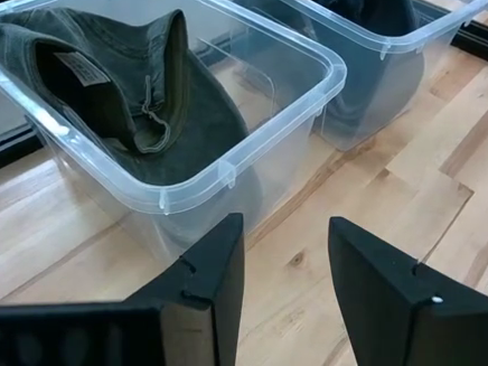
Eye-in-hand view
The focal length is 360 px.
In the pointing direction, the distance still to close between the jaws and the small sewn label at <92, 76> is 15.0 cm.
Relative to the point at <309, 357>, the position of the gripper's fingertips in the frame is higher.
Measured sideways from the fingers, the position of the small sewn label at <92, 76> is 12.1 cm left.
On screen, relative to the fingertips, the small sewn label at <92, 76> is higher.
